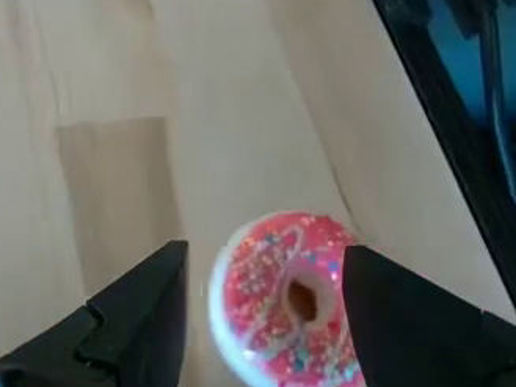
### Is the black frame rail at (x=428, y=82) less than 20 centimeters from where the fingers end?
yes

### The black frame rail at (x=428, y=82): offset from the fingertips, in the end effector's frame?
right 6.6 centimeters, up 2.5 centimeters, forward 10.3 centimeters

